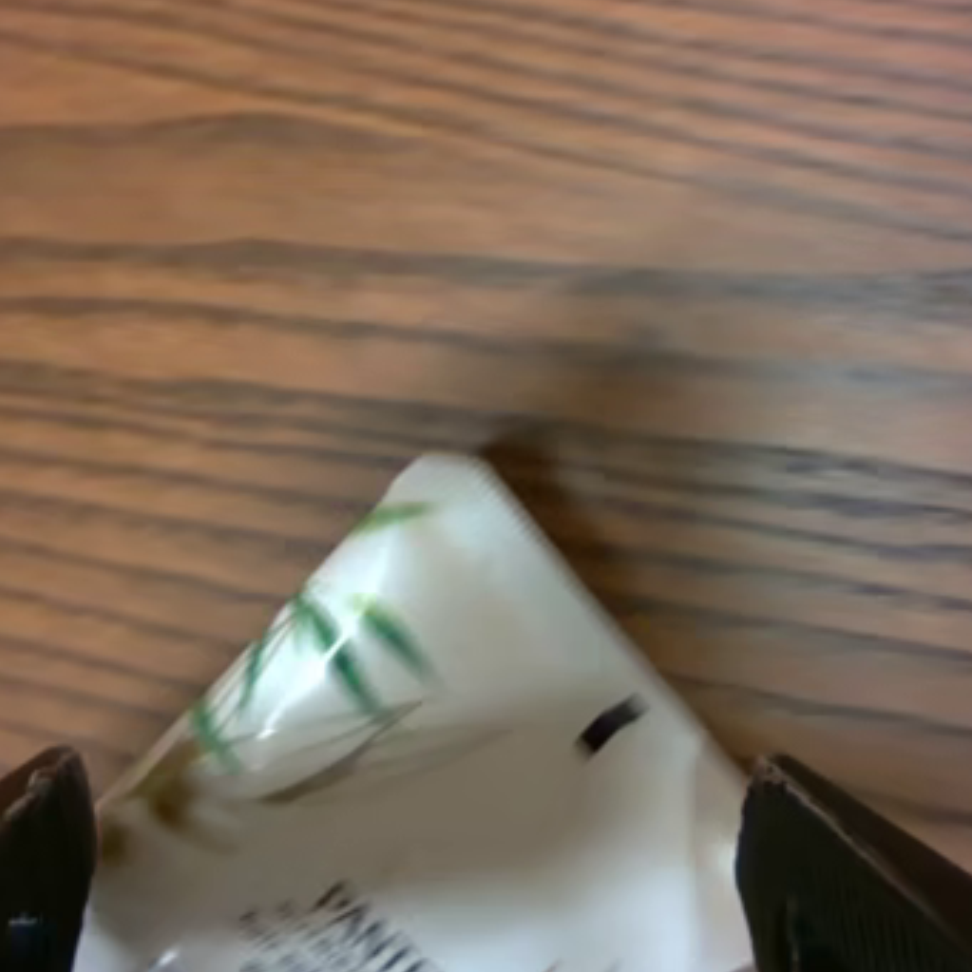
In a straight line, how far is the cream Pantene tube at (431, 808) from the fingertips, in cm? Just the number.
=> 0.8
